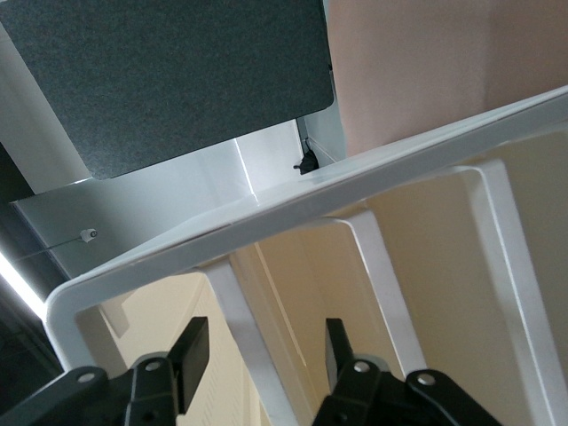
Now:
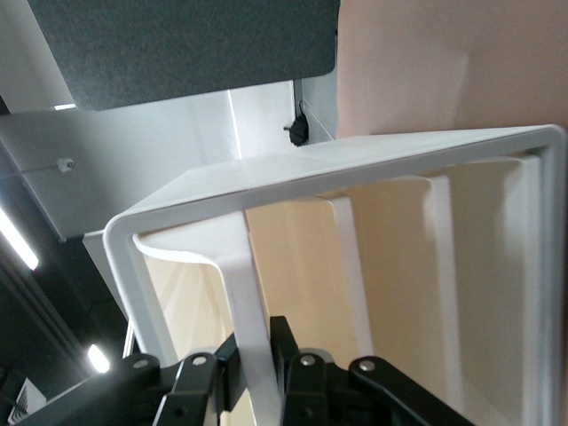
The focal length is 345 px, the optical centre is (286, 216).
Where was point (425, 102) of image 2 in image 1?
[440, 93]
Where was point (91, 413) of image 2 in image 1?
on the gripper
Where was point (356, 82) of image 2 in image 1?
[357, 96]
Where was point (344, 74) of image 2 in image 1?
[343, 91]
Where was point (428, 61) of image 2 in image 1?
[435, 47]
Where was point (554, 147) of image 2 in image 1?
out of view
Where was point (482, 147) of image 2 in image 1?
[545, 109]
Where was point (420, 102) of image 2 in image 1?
[434, 95]
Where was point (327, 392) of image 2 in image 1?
on the gripper
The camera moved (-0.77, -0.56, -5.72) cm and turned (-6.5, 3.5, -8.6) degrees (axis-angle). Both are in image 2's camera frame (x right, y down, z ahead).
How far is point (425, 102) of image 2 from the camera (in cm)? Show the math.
Same point in image 1: (440, 93)
Lens distortion: small
With the camera's turn undone = (440, 93) rotated by (6.5, -3.5, 8.6) degrees = (441, 75)
Disparity in y = 75 - 102 = -27 px
Pixels from centre = 75 - 216 = -141 px
Depth = (focal length * move down - pixels from centre * move ahead) / disparity = (345 * (-0.56) - (-141) * (-5.72)) / (-27) = (-193.2 - 806.52) / (-27) = -999.72 / (-27) = 37.0 cm
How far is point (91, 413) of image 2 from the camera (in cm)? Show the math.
Same point in image 1: it moves with the camera, so can't triangulate
Depth: about 9.1 cm
